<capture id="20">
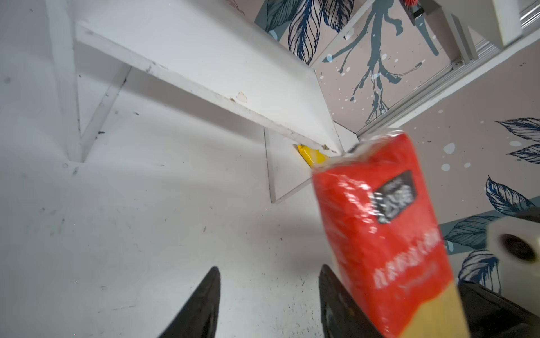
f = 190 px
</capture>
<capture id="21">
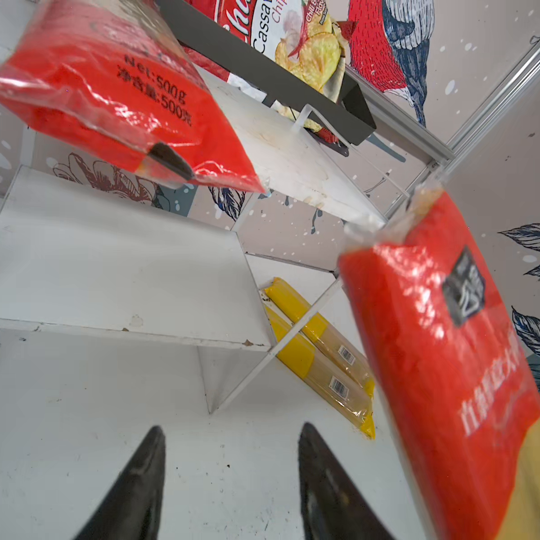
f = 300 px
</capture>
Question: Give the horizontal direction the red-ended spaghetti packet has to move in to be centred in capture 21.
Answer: Left

